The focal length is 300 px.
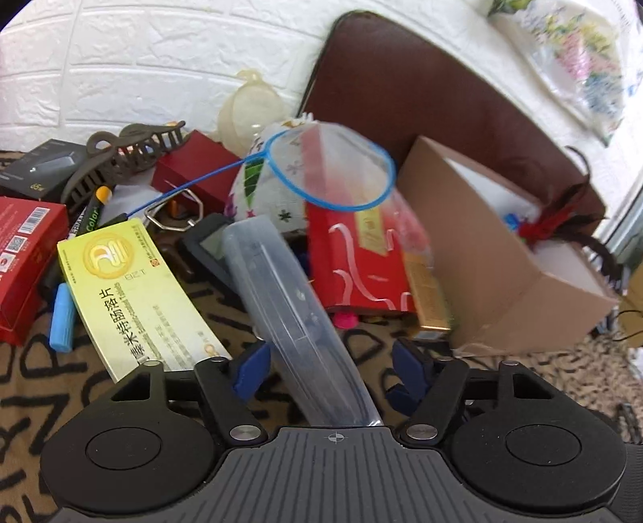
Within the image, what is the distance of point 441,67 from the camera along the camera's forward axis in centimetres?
30.8

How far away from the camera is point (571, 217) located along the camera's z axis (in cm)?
37.8

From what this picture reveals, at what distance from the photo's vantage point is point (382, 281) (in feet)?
0.73

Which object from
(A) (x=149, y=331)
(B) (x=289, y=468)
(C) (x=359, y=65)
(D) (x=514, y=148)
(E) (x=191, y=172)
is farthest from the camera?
(D) (x=514, y=148)

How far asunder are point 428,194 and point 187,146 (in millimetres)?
269

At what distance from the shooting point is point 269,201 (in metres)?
0.21

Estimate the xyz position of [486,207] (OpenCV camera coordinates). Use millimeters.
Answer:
(142, -61, 250)

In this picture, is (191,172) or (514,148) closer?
(191,172)

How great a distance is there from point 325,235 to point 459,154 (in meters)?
0.33

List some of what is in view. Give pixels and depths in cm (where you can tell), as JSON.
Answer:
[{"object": "long translucent plastic case", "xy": [289, 306], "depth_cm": 15.1}, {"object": "yellow medicine box", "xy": [137, 290], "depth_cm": 15.0}, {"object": "red gift box", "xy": [358, 266], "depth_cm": 20.0}, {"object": "blue-rimmed net", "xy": [334, 169]}, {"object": "gold box", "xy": [426, 294], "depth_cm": 25.7}, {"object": "brown cardboard box", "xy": [498, 258], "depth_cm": 23.2}]

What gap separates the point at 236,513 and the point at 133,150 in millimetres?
263

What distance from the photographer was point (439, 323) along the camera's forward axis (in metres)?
0.24

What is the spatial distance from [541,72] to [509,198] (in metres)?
0.25

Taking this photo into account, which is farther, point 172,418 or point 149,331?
point 149,331

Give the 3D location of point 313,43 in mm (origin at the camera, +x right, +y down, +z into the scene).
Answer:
(-23, -269, 276)

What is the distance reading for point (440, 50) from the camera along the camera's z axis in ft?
0.95

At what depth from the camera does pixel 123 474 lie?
1.52 inches

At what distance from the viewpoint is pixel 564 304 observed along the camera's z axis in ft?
0.76
